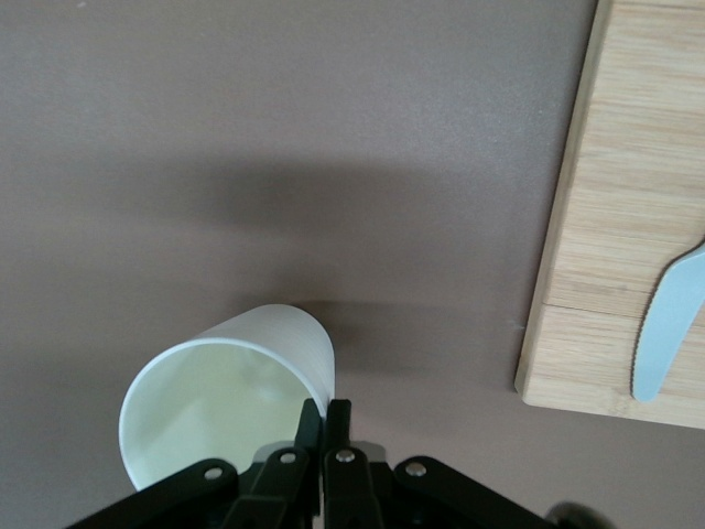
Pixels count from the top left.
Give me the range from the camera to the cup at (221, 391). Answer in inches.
8.1 in
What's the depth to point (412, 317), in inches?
8.8 in
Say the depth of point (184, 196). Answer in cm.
21.6 cm
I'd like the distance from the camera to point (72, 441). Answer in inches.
10.1 in
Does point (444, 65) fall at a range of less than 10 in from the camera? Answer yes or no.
Yes
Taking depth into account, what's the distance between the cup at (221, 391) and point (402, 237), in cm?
11.6 cm
